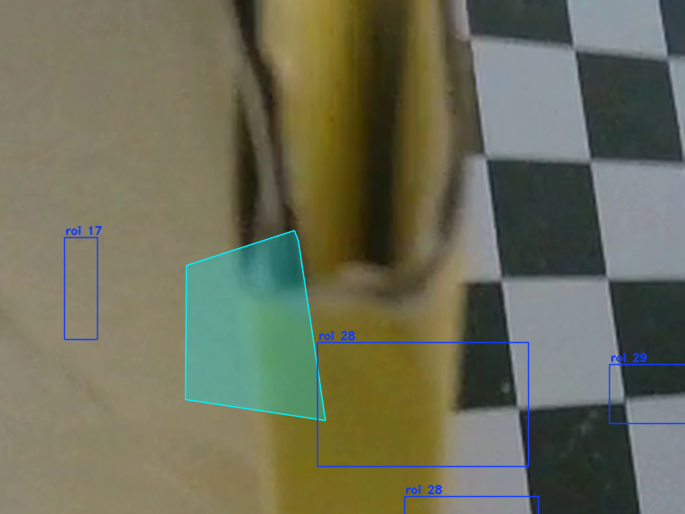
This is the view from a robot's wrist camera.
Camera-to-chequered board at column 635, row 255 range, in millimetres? 327
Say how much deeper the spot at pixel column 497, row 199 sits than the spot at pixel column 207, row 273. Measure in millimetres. 103
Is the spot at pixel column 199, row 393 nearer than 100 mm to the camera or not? No.
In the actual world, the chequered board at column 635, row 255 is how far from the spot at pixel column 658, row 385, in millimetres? 43
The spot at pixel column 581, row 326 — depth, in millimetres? 312
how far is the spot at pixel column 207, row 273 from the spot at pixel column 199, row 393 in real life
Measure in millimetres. 25
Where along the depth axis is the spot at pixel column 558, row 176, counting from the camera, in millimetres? 324
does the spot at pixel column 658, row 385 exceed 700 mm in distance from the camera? No.
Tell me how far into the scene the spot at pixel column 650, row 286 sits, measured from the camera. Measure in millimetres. 326
